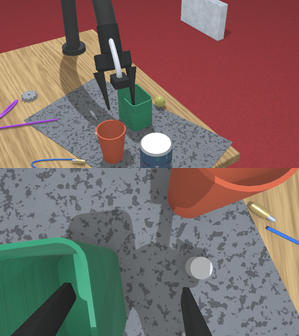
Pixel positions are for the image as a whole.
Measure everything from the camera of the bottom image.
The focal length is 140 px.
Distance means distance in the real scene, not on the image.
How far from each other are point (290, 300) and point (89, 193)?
0.870 ft

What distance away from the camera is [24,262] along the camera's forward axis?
0.108m

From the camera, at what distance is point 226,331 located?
163mm

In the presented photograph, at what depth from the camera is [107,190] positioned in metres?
0.161

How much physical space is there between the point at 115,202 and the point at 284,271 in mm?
217

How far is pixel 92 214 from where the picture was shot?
0.522 ft

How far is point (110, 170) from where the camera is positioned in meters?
0.161

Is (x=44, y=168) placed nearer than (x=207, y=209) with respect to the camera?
No

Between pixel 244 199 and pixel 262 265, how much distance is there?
81 mm

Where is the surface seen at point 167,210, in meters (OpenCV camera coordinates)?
(0.020, -0.048, 0.163)

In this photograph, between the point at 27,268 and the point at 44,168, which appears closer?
the point at 27,268

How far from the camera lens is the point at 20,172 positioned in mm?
156

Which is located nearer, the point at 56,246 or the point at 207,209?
the point at 56,246

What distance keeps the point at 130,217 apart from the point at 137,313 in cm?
10.9

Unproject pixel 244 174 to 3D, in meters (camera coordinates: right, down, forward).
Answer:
(0.076, -0.062, 0.113)

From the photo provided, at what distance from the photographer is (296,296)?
171 millimetres

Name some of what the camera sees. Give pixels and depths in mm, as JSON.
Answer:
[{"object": "plug", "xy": [261, 211], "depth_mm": 160}, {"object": "bin", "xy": [50, 273], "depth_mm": 139}, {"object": "cap", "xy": [199, 267], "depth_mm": 146}, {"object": "cup", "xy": [216, 192], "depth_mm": 80}]

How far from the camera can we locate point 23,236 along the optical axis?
0.155m
